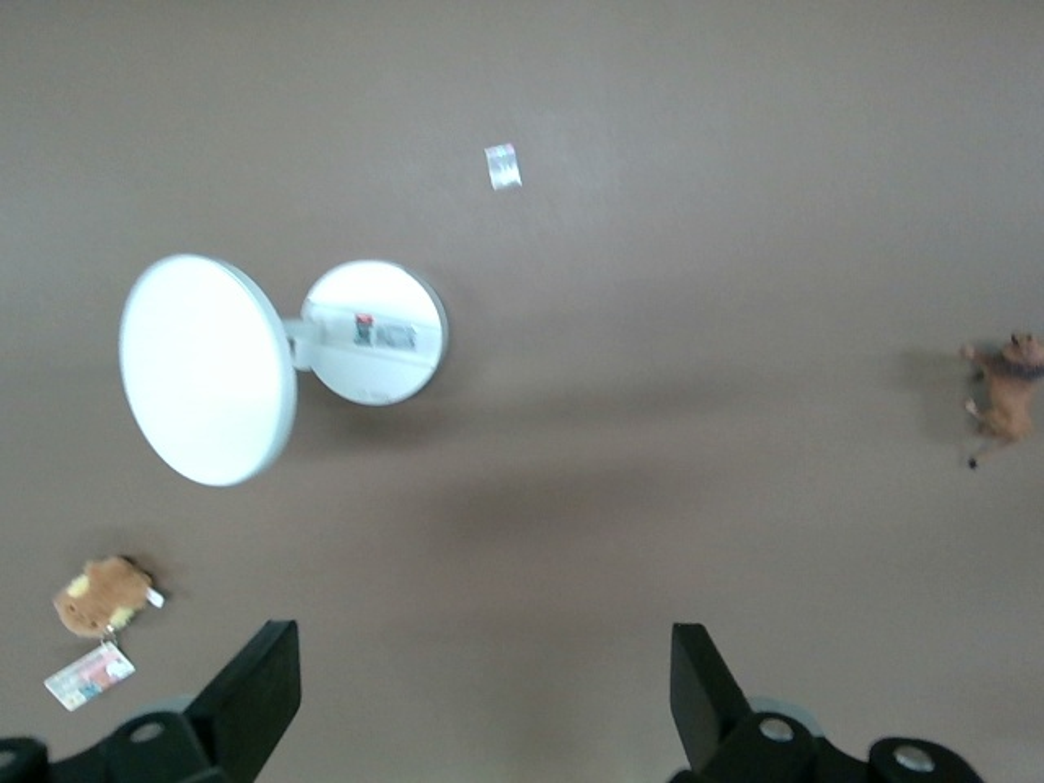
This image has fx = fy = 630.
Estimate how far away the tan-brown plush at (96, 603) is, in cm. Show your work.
True span ≈ 8.2 cm
Edges: (71, 631), (134, 565)
Apparent span = √((134 - 71)² + (631 - 565)²) = 91 px
Depth = focal length · true span / apparent span = 630 · 8.2 / 91 = 56.8 cm
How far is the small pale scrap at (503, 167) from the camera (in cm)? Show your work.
True span ≈ 3.5 cm
Edges: (499, 145), (507, 187)
Apparent span = √((507 - 499)² + (187 - 145)²) = 43 px
Depth = focal length · true span / apparent span = 630 · 3.5 / 43 = 51.3 cm
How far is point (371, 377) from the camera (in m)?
0.538
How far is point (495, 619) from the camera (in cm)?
62.2
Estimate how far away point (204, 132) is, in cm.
53.1
